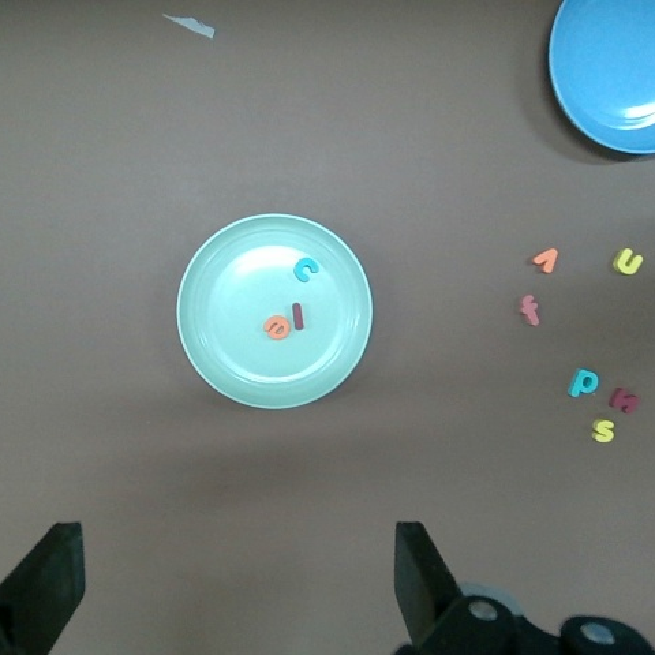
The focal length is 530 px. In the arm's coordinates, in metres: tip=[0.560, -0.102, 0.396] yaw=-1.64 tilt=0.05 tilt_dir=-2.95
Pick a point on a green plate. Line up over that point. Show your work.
Green plate: at (244, 355)
Going straight down, the gripper lands at: (260, 342)
Gap right in the image: about -0.016 m
Gap up in the image: about -0.013 m
Image right, in the arm's axes = (cos(yaw), sin(yaw)) = (cos(-1.64), sin(-1.64)) = (-0.069, -0.998)
Image up, in the arm's axes = (-sin(yaw), cos(yaw)) = (0.998, -0.069)
Move = gap right * image right + gap up * image up = -0.016 * (-0.069, -0.998) + (-0.013) * (0.998, -0.069) = (-0.012, 0.017) m
Target = tip + move = (0.560, -0.102) + (-0.012, 0.017) = (0.548, -0.085) m
Length of the move = sqrt((-0.012)^2 + 0.017^2) = 0.021 m
Already lined up (within 0.02 m)? 0.021 >= 0.02, so no
